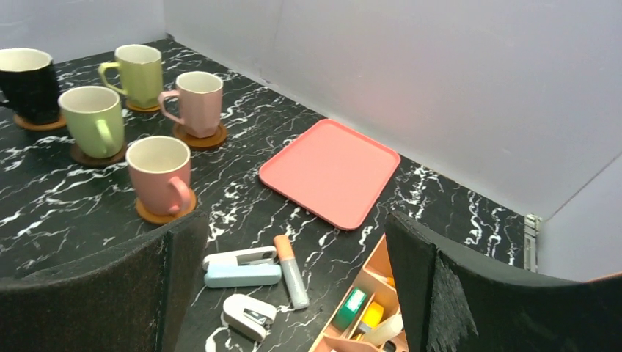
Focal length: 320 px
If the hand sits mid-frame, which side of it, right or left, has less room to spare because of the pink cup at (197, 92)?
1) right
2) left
2
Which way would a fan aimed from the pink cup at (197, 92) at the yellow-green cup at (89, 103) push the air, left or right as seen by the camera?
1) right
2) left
2
